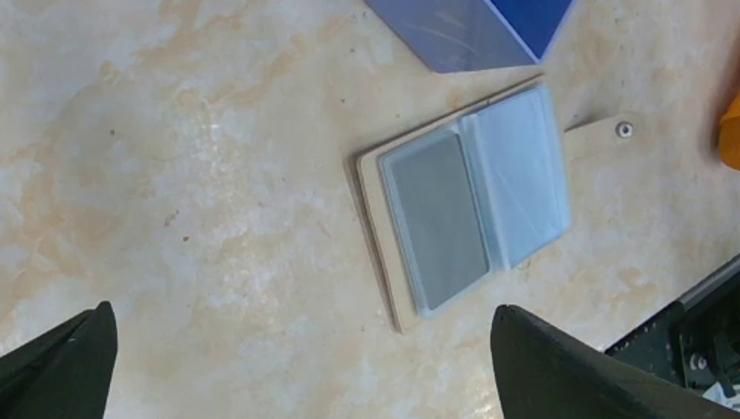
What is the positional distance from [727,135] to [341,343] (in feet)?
1.22

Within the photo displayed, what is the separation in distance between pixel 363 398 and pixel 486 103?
18.3 cm

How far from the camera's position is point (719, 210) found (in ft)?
1.83

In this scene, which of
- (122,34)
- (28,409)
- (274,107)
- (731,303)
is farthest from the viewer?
(731,303)

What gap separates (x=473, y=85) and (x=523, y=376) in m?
0.28

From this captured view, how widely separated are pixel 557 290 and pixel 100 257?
0.991 ft

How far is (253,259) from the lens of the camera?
303 millimetres

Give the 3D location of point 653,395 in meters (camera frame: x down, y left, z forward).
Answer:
(0.027, -0.040, 0.095)

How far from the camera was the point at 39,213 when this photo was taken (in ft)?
0.80

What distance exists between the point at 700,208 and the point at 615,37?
0.568 ft

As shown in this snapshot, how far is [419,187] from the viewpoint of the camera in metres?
0.35

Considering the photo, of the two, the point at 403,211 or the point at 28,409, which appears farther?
the point at 403,211

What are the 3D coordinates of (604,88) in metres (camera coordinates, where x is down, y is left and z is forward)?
(-0.081, -0.156, 0.454)

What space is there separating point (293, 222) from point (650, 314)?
32.6 centimetres

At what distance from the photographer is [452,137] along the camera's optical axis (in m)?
0.36

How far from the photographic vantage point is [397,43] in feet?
1.14

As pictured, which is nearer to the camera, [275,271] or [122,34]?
[122,34]

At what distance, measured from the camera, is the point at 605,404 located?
0.314ft

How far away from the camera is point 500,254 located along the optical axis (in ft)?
1.29

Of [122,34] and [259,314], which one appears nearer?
[122,34]

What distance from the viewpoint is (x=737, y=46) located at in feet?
1.82

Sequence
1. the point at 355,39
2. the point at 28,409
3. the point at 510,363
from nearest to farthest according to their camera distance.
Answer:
the point at 28,409 → the point at 510,363 → the point at 355,39

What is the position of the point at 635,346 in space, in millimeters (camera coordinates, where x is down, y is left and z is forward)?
(104, -197, 499)
